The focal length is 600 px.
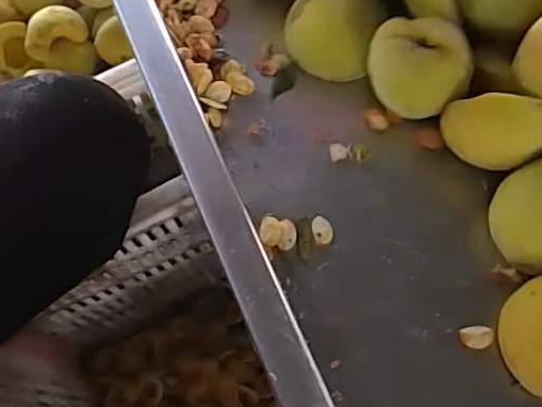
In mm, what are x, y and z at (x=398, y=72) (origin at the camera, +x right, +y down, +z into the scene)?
(72, -73, 337)

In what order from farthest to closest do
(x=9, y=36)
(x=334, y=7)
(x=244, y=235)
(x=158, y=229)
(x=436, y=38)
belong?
(x=9, y=36), (x=158, y=229), (x=334, y=7), (x=436, y=38), (x=244, y=235)

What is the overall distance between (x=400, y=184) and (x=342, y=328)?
0.311 ft

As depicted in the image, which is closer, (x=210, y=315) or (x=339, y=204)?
(x=339, y=204)

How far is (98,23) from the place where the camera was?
2.215 ft

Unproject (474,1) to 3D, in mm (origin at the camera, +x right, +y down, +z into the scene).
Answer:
(119, -118, 351)

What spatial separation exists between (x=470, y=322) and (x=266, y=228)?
0.408ft

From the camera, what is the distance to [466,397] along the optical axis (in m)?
0.31

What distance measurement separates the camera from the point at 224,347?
0.71 metres

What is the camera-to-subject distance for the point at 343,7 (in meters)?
0.37

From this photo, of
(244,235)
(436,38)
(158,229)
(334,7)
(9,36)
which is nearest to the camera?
(244,235)

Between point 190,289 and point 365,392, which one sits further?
point 190,289

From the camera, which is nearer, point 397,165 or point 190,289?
point 397,165

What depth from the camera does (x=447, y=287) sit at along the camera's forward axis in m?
0.33

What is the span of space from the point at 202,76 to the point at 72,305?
1.040 ft

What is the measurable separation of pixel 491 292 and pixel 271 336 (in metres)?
0.13

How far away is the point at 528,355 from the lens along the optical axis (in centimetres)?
30.1

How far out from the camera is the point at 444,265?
337mm

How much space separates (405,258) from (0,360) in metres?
0.38

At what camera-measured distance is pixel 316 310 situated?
33.3 cm

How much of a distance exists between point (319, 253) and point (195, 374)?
1.241 ft

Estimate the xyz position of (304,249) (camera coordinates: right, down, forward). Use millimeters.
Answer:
(19, 27, 346)

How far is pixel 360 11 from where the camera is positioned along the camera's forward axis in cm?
36.4
